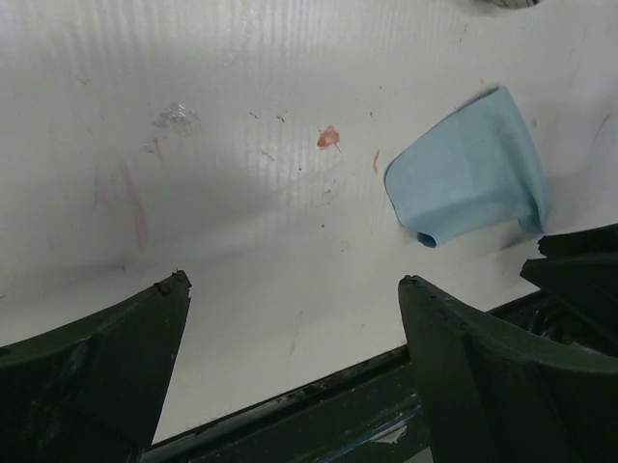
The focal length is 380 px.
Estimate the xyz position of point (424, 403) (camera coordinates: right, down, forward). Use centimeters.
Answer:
(3.6, 5.4, 12.1)

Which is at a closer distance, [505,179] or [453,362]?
[453,362]

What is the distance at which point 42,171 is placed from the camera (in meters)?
0.13

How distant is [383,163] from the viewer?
211 mm

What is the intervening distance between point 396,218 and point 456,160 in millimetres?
55

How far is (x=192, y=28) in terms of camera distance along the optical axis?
0.14m

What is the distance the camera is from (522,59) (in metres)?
0.24

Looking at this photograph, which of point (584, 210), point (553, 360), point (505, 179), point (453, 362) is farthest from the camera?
point (584, 210)

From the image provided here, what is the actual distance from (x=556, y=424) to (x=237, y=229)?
146 millimetres

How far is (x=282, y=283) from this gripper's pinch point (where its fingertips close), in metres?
0.06

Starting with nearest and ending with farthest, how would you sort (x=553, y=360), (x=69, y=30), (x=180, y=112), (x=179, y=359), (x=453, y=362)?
(x=553, y=360) → (x=453, y=362) → (x=69, y=30) → (x=180, y=112) → (x=179, y=359)

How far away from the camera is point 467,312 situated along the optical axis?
10.2 cm

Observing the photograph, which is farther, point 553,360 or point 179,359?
point 179,359

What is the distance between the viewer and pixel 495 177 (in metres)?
0.27

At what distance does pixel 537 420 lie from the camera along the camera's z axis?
0.06 meters

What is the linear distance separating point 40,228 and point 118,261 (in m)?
0.03

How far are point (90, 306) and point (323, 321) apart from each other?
12.8 centimetres

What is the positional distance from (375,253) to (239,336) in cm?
9.4

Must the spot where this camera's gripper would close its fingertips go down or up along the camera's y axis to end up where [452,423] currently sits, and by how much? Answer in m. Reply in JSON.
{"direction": "down", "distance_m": 0.030}

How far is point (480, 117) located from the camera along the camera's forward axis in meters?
0.24

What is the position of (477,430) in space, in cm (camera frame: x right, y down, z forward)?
(3.7, 4.3, 8.3)

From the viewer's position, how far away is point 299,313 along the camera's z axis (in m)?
0.22

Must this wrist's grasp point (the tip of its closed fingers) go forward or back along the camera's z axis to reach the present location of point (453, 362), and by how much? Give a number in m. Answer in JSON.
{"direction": "back", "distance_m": 0.052}

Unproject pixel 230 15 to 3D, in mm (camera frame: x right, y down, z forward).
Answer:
(-32, -86, 146)

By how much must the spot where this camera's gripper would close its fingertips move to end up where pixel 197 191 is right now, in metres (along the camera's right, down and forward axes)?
(-0.043, -0.038, 0.015)

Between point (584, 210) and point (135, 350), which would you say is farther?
point (584, 210)

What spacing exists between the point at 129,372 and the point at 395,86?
0.17m
